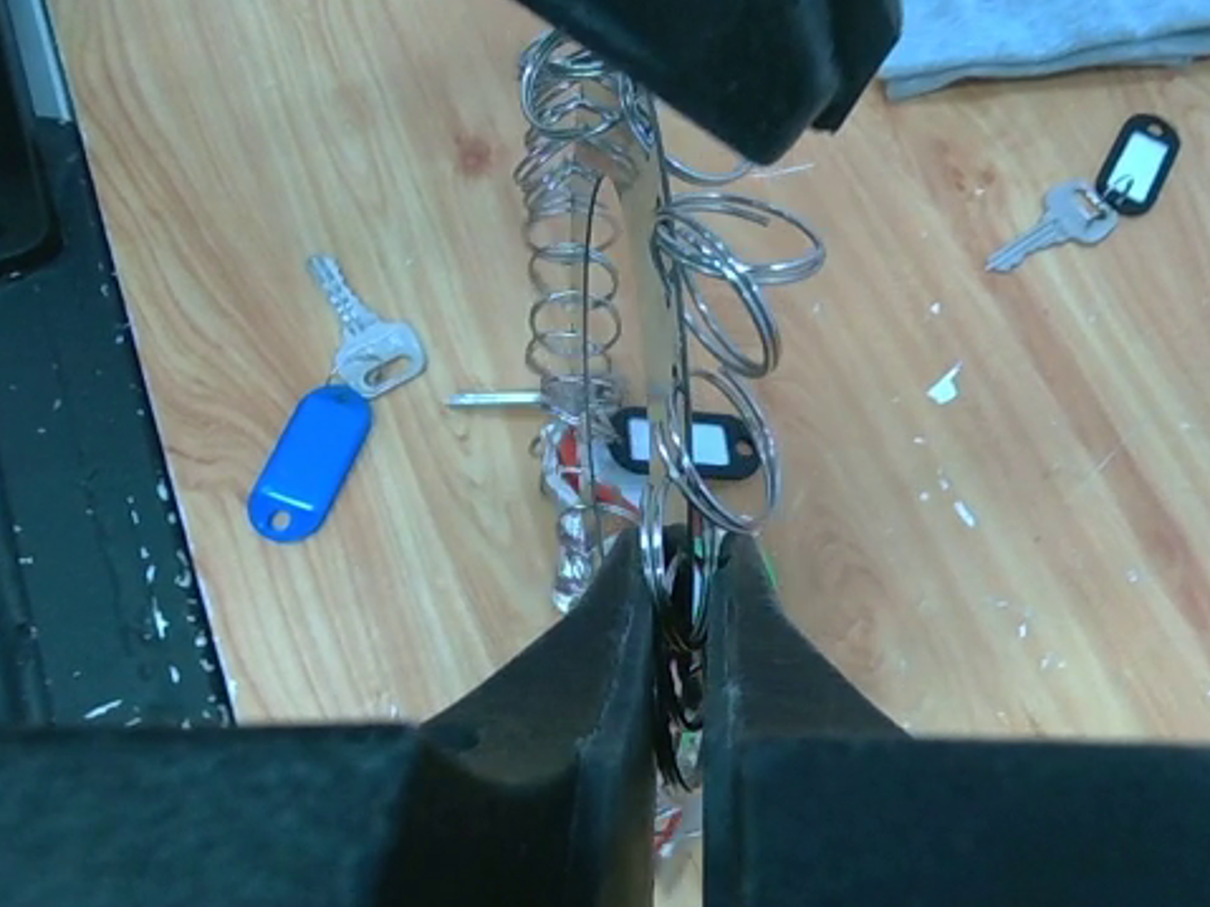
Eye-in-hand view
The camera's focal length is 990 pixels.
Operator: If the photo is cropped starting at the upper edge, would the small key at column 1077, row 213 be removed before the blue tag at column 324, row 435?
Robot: yes
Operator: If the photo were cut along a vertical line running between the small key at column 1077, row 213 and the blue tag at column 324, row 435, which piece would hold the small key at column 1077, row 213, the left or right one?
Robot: right
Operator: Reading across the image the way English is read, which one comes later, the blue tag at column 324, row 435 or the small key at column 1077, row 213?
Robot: the small key
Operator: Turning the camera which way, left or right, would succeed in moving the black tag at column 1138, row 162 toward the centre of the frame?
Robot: right
